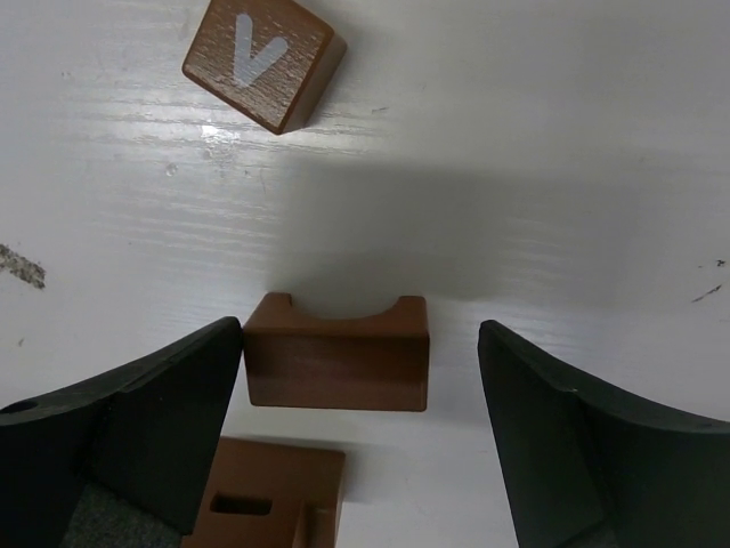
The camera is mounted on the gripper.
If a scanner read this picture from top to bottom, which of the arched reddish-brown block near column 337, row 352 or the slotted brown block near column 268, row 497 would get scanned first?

the arched reddish-brown block

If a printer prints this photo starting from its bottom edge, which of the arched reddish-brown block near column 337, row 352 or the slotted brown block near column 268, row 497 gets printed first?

the slotted brown block

